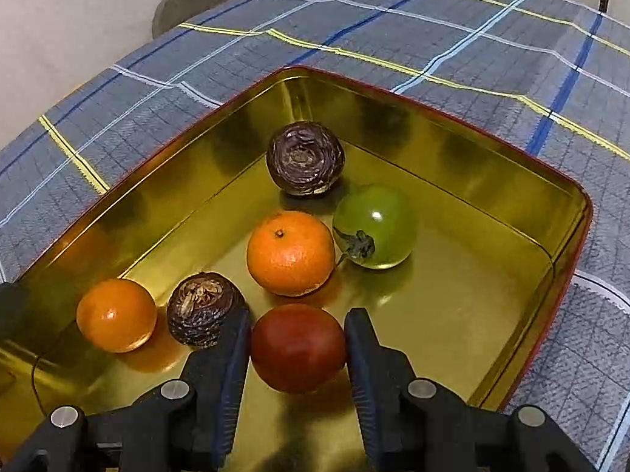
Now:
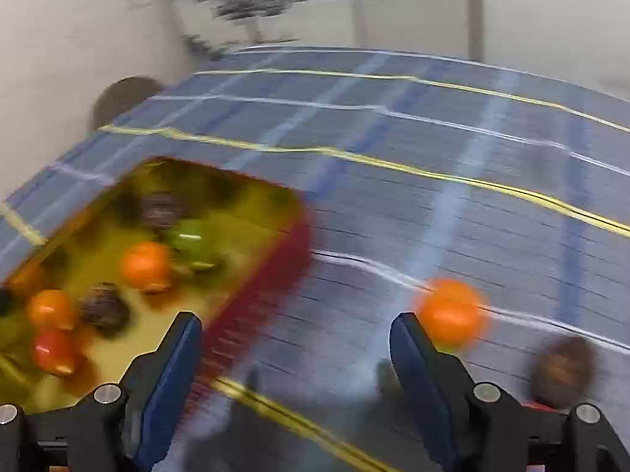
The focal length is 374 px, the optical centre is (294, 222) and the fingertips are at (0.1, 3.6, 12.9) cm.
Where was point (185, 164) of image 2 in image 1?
[339, 81]
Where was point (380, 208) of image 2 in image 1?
[606, 204]
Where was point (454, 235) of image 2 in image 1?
out of view
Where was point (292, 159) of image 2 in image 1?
[482, 101]
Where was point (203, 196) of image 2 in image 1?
[360, 139]
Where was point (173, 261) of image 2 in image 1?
[332, 249]
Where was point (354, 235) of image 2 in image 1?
[588, 241]
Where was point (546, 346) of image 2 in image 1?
out of view
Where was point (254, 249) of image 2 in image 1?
[465, 244]
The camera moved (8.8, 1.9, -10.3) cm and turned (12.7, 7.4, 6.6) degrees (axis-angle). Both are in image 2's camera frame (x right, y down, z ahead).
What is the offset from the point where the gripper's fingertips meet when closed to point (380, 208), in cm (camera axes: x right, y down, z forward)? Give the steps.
Match in image 1: (606, 204)
Lens distortion: too large to triangulate
Depth by eye ~ 28.1 cm
Right of the camera = (x - centre x) * depth / focal length = (380 - 294) * 28.1 / 374 = 6.5 cm
Down from the camera = (y - centre y) * depth / focal length = (208 - 222) * 28.1 / 374 = -1.1 cm
Offset = (right, down, depth) - fingertips = (6.5, -1.1, 28.1) - (0.1, 3.6, 12.9) = (6.4, -4.7, 15.2) cm
Between the fingers? no
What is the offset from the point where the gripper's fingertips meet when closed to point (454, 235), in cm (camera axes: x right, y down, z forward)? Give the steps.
Match in image 1: out of view, so can't triangulate
Depth by eye ~ 24.5 cm
Right of the camera ~ 11.3 cm
Down from the camera ~ 0.9 cm
Offset = (right, down, depth) - fingertips = (11.3, 0.9, 24.5) - (0.1, 3.6, 12.9) = (11.2, -2.7, 11.6) cm
Between the fingers? no
